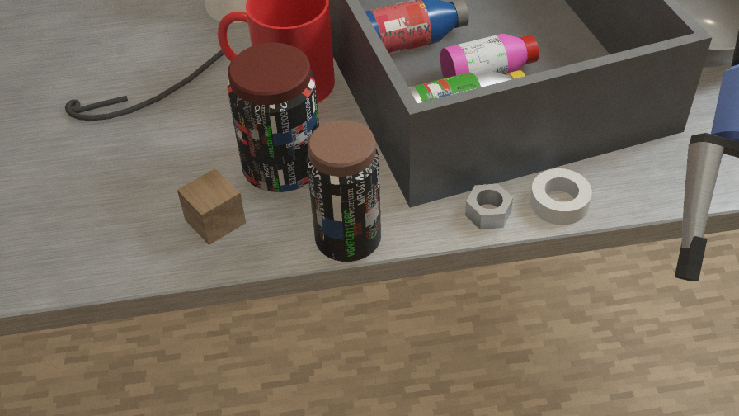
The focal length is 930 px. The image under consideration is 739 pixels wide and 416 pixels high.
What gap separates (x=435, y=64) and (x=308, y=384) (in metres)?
0.843

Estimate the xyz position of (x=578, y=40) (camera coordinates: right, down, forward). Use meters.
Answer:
(0.237, -0.189, 1.054)

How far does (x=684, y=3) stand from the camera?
3.488 feet

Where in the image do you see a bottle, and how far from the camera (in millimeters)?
[489,55], 976 millimeters

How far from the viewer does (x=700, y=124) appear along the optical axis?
3.150 ft

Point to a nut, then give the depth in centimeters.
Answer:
(490,198), 88.8 centimeters

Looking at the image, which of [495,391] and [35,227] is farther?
[495,391]

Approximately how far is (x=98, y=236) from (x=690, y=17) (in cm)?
60.0

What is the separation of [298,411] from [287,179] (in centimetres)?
86.4

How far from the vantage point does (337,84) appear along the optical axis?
3.345ft

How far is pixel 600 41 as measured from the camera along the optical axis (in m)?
1.048

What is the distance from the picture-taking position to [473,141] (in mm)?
857

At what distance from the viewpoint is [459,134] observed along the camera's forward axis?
844mm

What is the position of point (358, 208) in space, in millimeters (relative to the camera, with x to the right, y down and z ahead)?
(-10, 0, 794)

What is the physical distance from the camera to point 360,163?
2.497ft

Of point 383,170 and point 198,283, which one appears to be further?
point 383,170

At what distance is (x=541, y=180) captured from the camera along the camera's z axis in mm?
887

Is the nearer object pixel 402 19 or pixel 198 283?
pixel 198 283

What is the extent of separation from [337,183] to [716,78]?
0.482m
